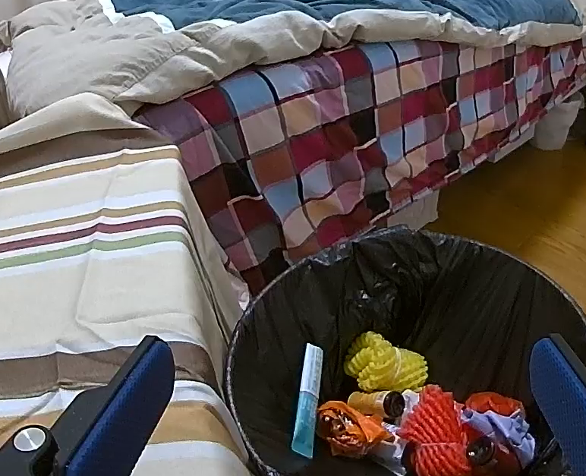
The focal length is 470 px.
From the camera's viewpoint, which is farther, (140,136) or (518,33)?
(518,33)

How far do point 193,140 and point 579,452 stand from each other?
22.61 inches

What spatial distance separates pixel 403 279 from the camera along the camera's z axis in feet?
1.328

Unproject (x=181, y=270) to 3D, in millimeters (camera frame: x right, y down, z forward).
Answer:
(-73, 21, 297)

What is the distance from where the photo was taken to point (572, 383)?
0.082 m

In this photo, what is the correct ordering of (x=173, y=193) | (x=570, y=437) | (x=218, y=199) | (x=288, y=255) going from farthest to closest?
1. (x=288, y=255)
2. (x=218, y=199)
3. (x=173, y=193)
4. (x=570, y=437)

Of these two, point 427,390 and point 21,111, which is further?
point 21,111

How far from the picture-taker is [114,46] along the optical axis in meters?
0.571

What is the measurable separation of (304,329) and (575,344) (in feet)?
0.725

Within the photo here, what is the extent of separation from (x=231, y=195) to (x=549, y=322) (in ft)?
1.499

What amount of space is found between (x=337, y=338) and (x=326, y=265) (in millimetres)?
65

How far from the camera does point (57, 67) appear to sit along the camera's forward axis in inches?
23.49

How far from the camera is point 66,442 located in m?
0.073

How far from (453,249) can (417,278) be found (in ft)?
0.137

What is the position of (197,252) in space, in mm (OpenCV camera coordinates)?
(-75, 12, 362)

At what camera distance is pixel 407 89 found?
2.689ft

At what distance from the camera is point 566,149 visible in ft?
5.168

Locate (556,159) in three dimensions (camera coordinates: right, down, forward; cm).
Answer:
(97.6, -28.8, 153.3)

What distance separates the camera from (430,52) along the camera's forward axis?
819 millimetres

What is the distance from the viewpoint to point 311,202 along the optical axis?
0.767 m

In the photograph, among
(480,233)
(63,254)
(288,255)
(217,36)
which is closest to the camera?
(63,254)

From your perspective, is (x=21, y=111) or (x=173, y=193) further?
(x=21, y=111)
